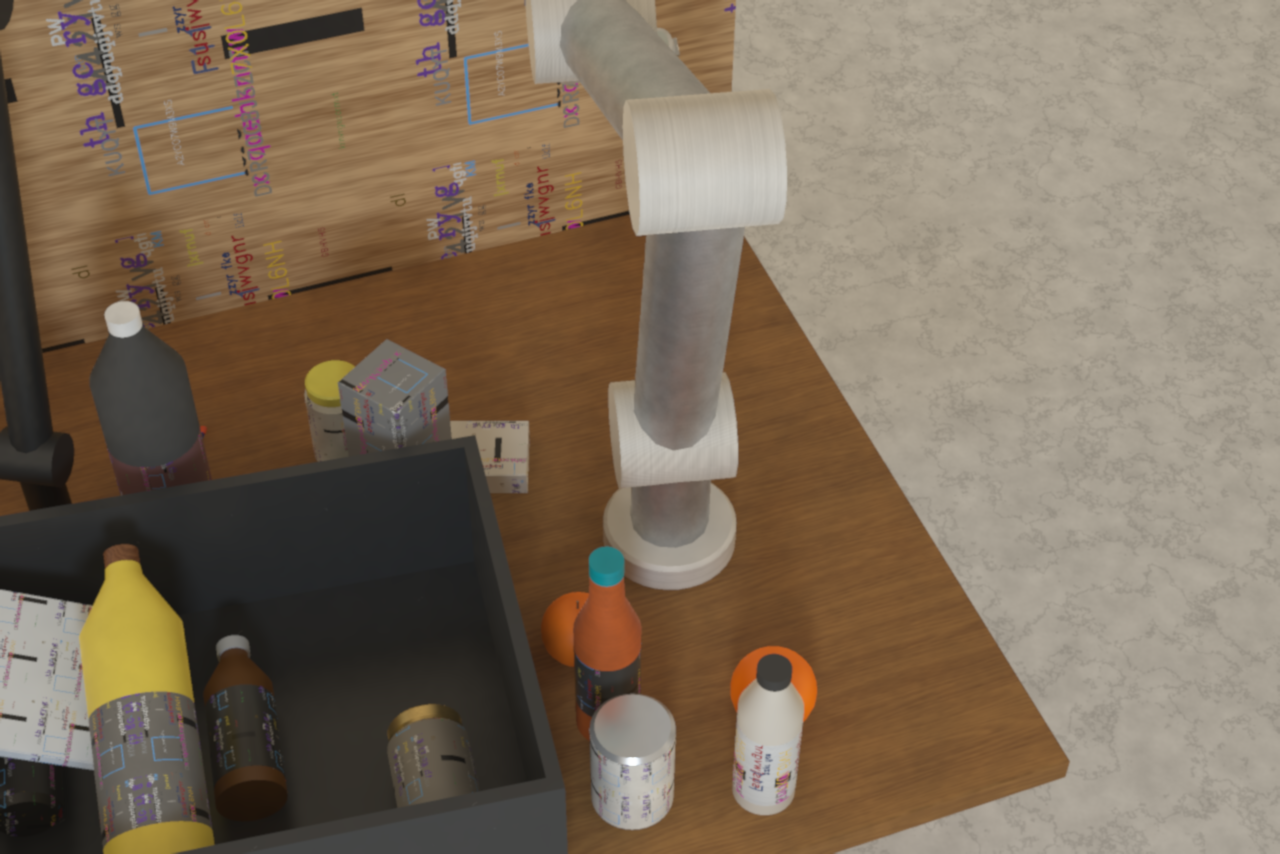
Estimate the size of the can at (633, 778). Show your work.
Physical size ≈ 12.5 cm
Endpoints: (633, 694), (633, 829)
Apparent size = 829 − 694 = 135 px
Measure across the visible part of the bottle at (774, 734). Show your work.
Physical size ≈ 5.5 cm
Endpoints: (736, 731), (800, 737)
Apparent size = √((800 − 736)² + (737 − 731)²) = 64 px
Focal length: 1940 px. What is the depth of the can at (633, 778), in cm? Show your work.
Distance = focal length × physical size ÷ apparent size = 1940 × 12.5 ÷ 135 = 179.6 cm
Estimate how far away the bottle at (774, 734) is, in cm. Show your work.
Distance = focal length × physical size ÷ apparent size = 1940 × 5.5 ÷ 64 = 166.7 cm
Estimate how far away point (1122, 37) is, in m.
4.149
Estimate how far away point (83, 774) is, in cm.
175.6
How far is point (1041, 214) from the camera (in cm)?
374.4
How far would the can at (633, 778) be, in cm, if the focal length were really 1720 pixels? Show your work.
Distance = focal length × physical size ÷ apparent size = 1720 × 12.5 ÷ 135 = 159.3 cm
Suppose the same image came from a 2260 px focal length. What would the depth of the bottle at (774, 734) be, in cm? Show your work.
Distance = focal length × physical size ÷ apparent size = 2260 × 5.5 ÷ 64 = 194.2 cm
